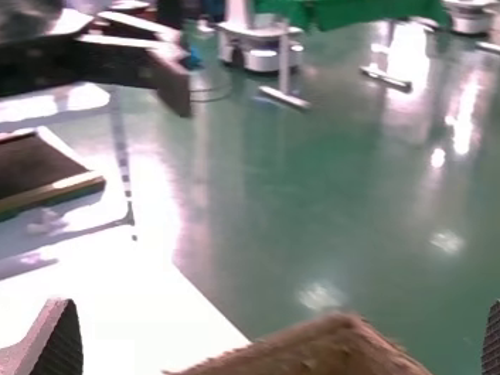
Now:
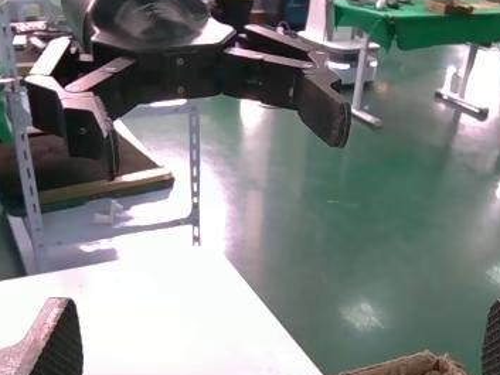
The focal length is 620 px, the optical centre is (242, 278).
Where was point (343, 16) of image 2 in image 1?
[261, 3]
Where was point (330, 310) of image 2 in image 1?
[282, 296]
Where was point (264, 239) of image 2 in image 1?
[206, 231]
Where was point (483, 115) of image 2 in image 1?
[408, 88]
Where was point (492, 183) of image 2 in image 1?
[425, 153]
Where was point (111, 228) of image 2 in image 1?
[47, 236]
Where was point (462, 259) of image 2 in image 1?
[404, 230]
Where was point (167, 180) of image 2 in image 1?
[99, 183]
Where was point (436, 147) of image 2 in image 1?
[367, 124]
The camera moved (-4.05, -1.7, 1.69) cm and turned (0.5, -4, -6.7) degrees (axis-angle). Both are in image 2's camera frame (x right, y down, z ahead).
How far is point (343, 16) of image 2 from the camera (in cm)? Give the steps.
Match in image 1: (261, 3)
Lens distortion: small
Corrected for the turn = (261, 3) rotated by (-0.5, 4, 6.7) degrees = (336, 14)
Parallax in x = 336 - 343 = -7 px, too small to triangulate
Depth by eye ≈ 400.2 cm
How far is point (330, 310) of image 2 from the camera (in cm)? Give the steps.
Match in image 1: (282, 296)
Lens distortion: small
Corrected for the turn = (282, 296) rotated by (-0.5, 4, 6.7) degrees = (323, 309)
Parallax in x = 323 - 330 = -7 px, too small to triangulate
Depth by eye ≈ 230.3 cm
